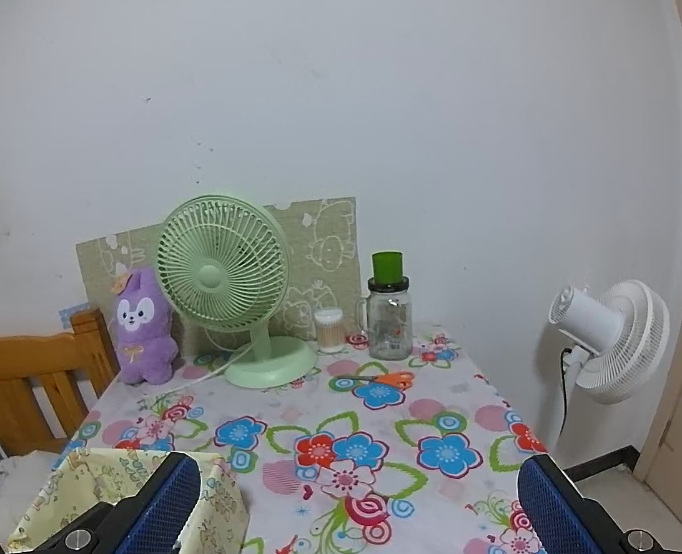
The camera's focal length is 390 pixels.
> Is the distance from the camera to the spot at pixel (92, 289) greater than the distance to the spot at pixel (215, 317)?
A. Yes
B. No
A. Yes
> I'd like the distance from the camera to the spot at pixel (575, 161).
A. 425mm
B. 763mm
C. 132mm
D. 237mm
B. 763mm
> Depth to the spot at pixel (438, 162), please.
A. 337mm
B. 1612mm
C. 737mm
C. 737mm
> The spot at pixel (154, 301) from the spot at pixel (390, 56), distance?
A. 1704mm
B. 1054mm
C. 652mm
C. 652mm
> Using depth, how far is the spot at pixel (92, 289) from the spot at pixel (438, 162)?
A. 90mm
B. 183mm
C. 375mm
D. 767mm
D. 767mm
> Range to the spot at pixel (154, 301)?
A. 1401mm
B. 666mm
B. 666mm
